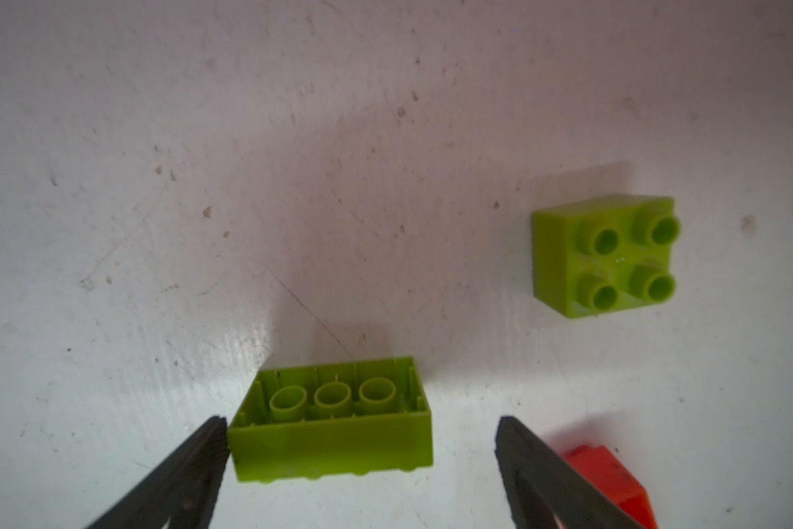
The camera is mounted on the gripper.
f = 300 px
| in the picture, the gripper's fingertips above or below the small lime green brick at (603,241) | below |
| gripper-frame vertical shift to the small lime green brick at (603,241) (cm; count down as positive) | -5 |
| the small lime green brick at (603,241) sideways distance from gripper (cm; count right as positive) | 7 |
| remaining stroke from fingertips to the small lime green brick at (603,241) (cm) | 2 |
